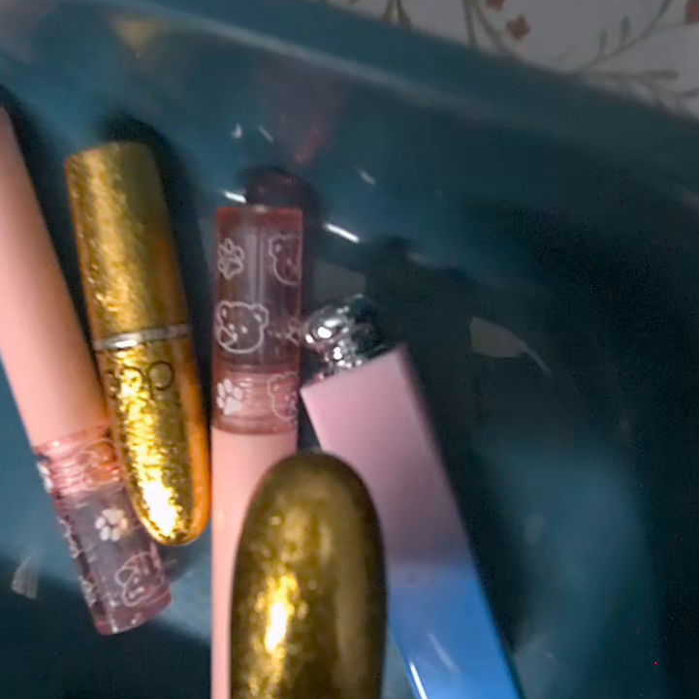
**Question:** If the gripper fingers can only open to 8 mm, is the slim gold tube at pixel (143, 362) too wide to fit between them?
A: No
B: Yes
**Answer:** B: Yes

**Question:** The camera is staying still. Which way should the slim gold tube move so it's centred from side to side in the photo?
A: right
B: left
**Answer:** A: right

